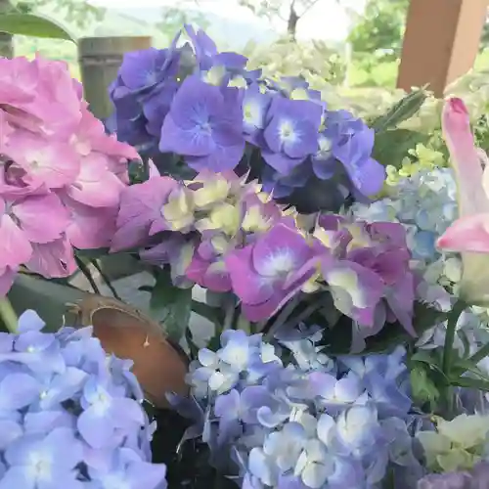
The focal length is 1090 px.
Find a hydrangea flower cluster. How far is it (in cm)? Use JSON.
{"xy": [265, 248], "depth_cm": 58.1}
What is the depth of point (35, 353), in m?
0.53
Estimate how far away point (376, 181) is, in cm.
68.3
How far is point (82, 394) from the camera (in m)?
0.52
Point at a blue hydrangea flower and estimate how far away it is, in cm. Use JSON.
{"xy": [204, 126], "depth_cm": 65.1}
